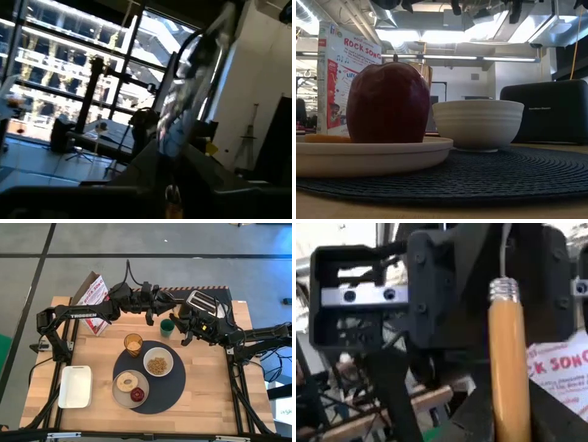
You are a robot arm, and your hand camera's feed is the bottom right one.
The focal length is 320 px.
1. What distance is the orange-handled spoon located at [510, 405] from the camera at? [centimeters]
Approximately 7.7 cm.
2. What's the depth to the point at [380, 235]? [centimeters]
The point at [380, 235] sits about 386.7 cm away.
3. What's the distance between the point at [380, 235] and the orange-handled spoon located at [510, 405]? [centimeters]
Roughly 403.4 cm in a straight line.
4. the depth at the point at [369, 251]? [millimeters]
That's 182 mm.
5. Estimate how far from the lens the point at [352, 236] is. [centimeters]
Looks like 435.9 cm.
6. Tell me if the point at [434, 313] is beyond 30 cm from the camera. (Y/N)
N
